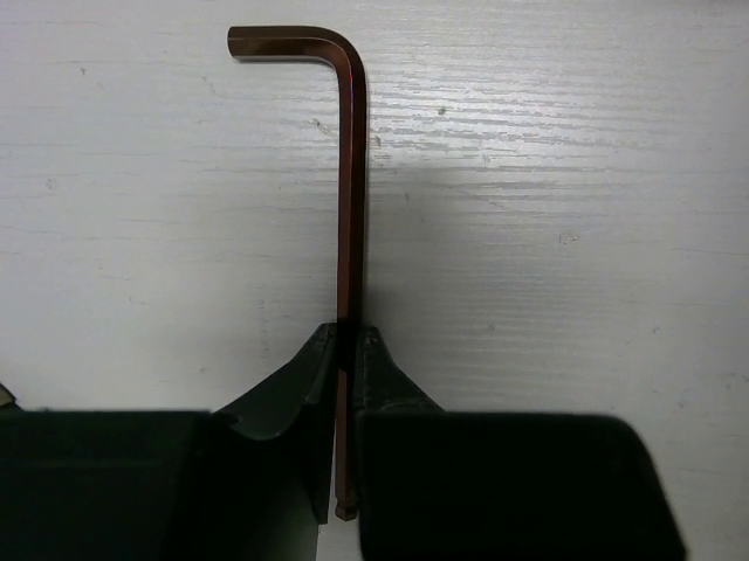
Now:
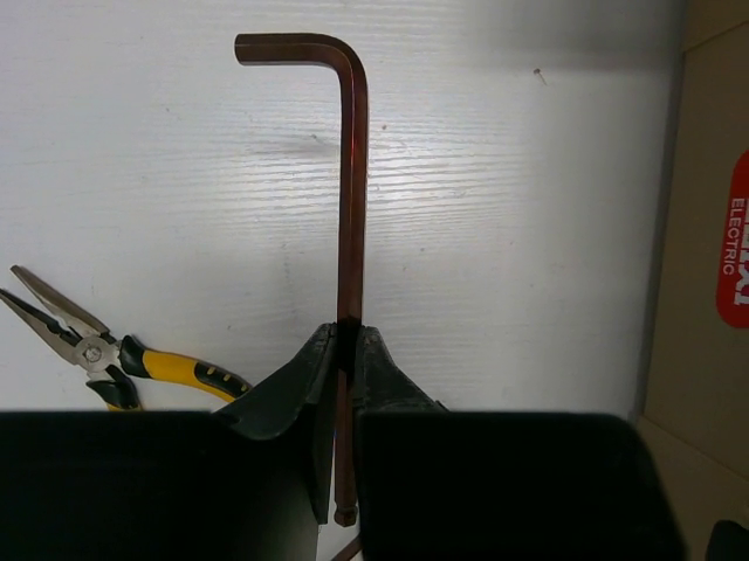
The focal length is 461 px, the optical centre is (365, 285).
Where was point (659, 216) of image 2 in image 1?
out of view
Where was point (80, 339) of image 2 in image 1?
out of view
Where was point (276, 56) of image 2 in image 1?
moved
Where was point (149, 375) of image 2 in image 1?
hidden
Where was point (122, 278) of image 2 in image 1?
[26, 328]
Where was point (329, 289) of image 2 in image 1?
hidden
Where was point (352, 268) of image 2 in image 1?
moved
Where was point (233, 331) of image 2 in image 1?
hidden
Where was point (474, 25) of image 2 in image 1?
out of view
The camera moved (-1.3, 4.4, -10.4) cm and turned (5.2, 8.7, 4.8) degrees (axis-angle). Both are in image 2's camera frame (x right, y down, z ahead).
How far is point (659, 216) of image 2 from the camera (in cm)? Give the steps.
In image 1: out of view, so can't triangulate
Depth by eye ≈ 25.9 cm
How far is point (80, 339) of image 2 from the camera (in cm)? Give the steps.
In image 1: out of view, so can't triangulate
Depth by eye ≈ 24.2 cm
